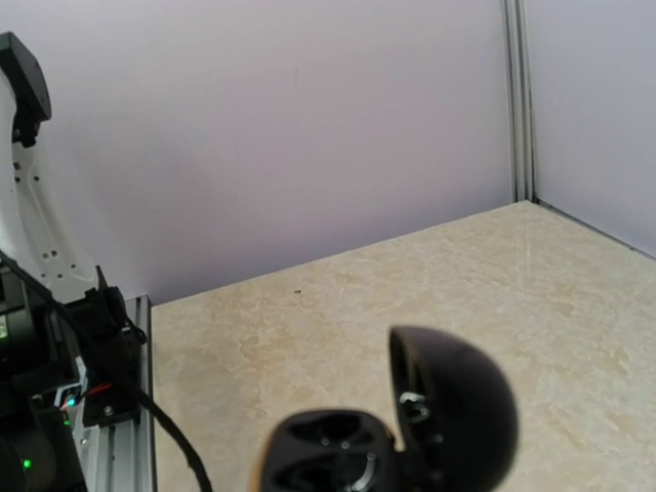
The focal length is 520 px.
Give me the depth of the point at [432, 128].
90.5 centimetres
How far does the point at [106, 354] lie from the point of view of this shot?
60.9 centimetres
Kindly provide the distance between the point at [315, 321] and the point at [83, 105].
45.9 centimetres
